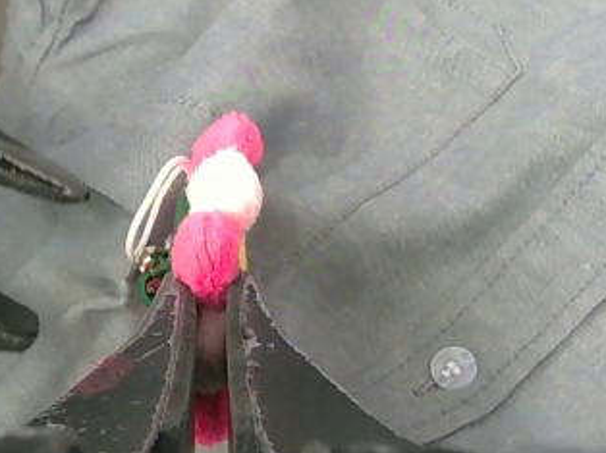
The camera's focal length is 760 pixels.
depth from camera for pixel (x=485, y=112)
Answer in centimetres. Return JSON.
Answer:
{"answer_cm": 23.3}
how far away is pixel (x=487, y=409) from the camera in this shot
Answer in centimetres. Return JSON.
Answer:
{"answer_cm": 19.5}
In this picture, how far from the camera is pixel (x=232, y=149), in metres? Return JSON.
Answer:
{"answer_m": 0.152}
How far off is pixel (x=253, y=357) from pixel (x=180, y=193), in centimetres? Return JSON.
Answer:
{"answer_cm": 6.8}
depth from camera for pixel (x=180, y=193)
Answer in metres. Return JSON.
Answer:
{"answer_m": 0.162}
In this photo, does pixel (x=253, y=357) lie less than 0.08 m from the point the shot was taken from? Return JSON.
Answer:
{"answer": false}
